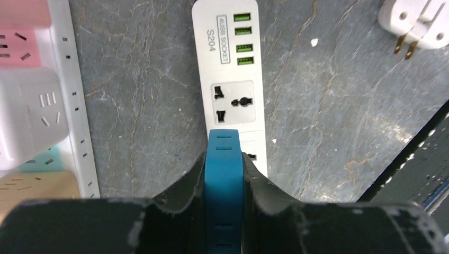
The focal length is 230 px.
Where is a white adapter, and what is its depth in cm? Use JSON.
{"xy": [33, 120], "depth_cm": 14.1}
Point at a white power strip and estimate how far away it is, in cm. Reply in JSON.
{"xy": [225, 18], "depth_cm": 16.6}
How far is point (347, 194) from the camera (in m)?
0.253
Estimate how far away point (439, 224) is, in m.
0.266
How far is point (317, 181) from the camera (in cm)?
24.6
